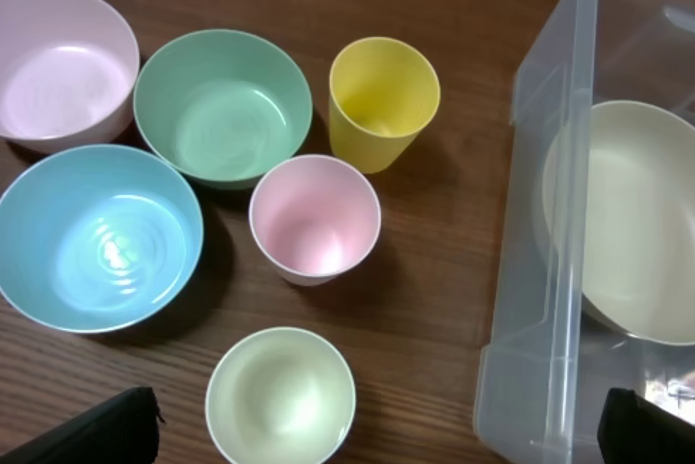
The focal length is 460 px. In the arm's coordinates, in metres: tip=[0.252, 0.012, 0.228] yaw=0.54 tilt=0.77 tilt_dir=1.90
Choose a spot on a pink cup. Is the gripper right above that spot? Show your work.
Pink cup: pixel (316, 205)
Going straight down, the gripper lands at: (309, 392)
Gap right in the image ~ -0.004 m
Gap up in the image ~ 0.128 m
Image right, in the arm's axes = (cos(yaw), sin(yaw)) = (cos(0.54), sin(0.54)) = (0.858, 0.514)
Image up, in the arm's axes = (-sin(yaw), cos(yaw)) = (-0.514, 0.858)
Move = gap right * image right + gap up * image up = -0.004 * (0.858, 0.514) + 0.128 * (-0.514, 0.858) = (-0.069, 0.108) m
Goal = tip + move = (0.252, 0.012) + (-0.069, 0.108) = (0.183, 0.120) m
Distance to move = sqrt((-0.069)**2 + 0.108**2) = 0.128 m
Lined up (within 0.02 m)? 0.128 >= 0.02, so no
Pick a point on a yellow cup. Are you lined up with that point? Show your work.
Yellow cup: pixel (385, 88)
Going straight down, the gripper lands at: (309, 392)
Gap right in the image ~ 0.044 m
Gap up in the image ~ 0.225 m
Image right, in the arm's axes = (cos(yaw), sin(yaw)) = (cos(0.54), sin(0.54)) = (0.858, 0.514)
Image up, in the arm's axes = (-sin(yaw), cos(yaw)) = (-0.514, 0.858)
Move = gap right * image right + gap up * image up = 0.044 * (0.858, 0.514) + 0.225 * (-0.514, 0.858) = (-0.078, 0.216) m
Goal = tip + move = (0.252, 0.012) + (-0.078, 0.216) = (0.174, 0.228) m
Distance to move = sqrt((-0.078)**2 + 0.216**2) = 0.230 m
Lined up (within 0.02 m)? 0.230 >= 0.02, so no
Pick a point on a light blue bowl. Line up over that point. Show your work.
Light blue bowl: pixel (94, 238)
Going straight down, the gripper lands at: (309, 392)
Gap right in the image ~ -0.153 m
Gap up in the image ~ 0.099 m
Image right, in the arm's axes = (cos(yaw), sin(yaw)) = (cos(0.54), sin(0.54)) = (0.858, 0.514)
Image up, in the arm's axes = (-sin(yaw), cos(yaw)) = (-0.514, 0.858)
Move = gap right * image right + gap up * image up = -0.153 * (0.858, 0.514) + 0.099 * (-0.514, 0.858) = (-0.182, 0.006) m
Goal = tip + move = (0.252, 0.012) + (-0.182, 0.006) = (0.070, 0.018) m
Distance to move = sqrt((-0.182)**2 + 0.006**2) = 0.182 m
Lined up already (within 0.02 m)? 0.182 >= 0.02, so no
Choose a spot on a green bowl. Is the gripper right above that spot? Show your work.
Green bowl: pixel (221, 91)
Going straight down, the gripper lands at: (309, 392)
Gap right in the image ~ -0.083 m
Gap up in the image ~ 0.227 m
Image right, in the arm's axes = (cos(yaw), sin(yaw)) = (cos(0.54), sin(0.54)) = (0.858, 0.514)
Image up, in the arm's axes = (-sin(yaw), cos(yaw)) = (-0.514, 0.858)
Move = gap right * image right + gap up * image up = -0.083 * (0.858, 0.514) + 0.227 * (-0.514, 0.858) = (-0.188, 0.152) m
Goal = tip + move = (0.252, 0.012) + (-0.188, 0.152) = (0.064, 0.164) m
Distance to move = sqrt((-0.188)**2 + 0.152**2) = 0.242 m
Lined up (within 0.02 m)? 0.242 >= 0.02, so no
